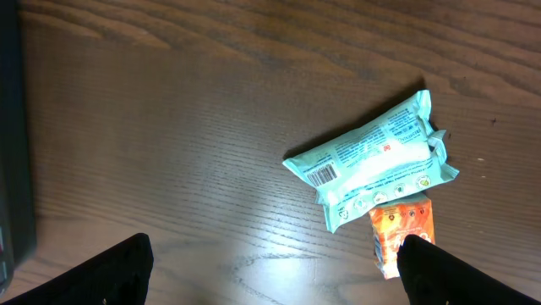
Question: Quick one: depth of the green packet (centimetres)? Answer in a sentence.
Answer: The green packet appears at a camera distance of 22.9 cm.

Question: Which way, and how far, should the hand shift sideways to be centered on the green packet (centimetres)? Answer in a sentence.
Answer: The left-right offset of the green packet with respect to the end effector is 9.1 cm to the right.

